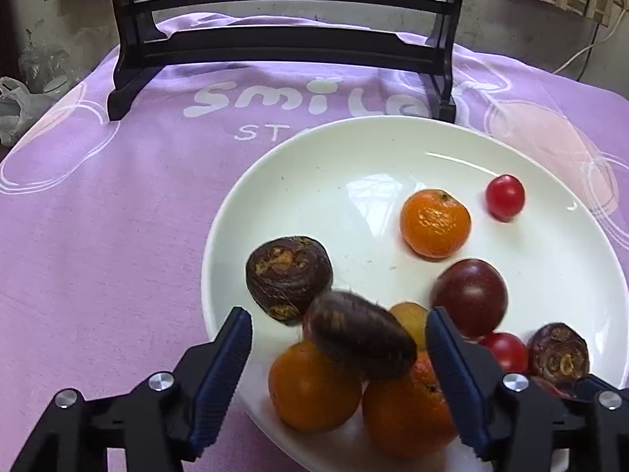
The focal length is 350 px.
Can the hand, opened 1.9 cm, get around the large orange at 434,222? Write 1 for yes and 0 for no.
0
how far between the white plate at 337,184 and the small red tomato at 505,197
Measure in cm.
11.7 cm
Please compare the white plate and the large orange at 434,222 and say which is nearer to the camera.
the large orange
